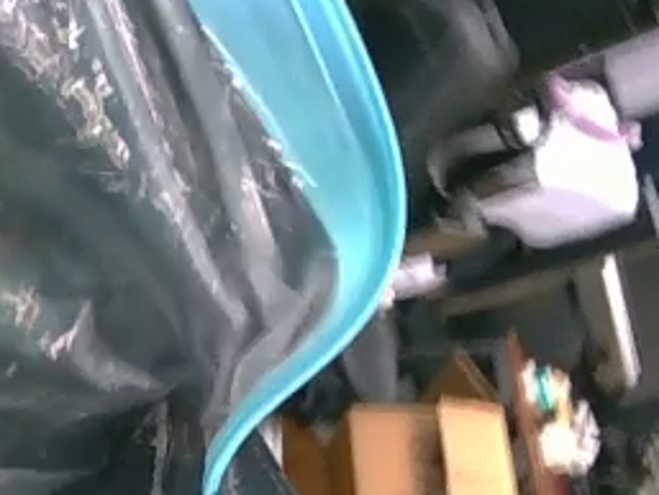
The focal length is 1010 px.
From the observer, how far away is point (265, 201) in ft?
0.401

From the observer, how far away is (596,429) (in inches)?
141.64

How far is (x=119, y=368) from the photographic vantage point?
0.430 ft

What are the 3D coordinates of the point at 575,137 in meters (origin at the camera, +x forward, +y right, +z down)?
(0.413, 0.096, -0.043)

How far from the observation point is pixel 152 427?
5.02 inches

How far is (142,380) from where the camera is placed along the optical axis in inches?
5.18

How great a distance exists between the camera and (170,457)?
0.116 meters

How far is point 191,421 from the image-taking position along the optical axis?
0.130 m

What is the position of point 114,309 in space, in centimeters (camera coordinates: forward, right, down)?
(12.8, -2.8, 0.8)

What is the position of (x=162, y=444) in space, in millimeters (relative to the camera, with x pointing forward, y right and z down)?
(120, -20, 24)

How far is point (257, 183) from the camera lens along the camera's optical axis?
0.399 feet

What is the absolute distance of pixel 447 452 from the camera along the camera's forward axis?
142.4 centimetres
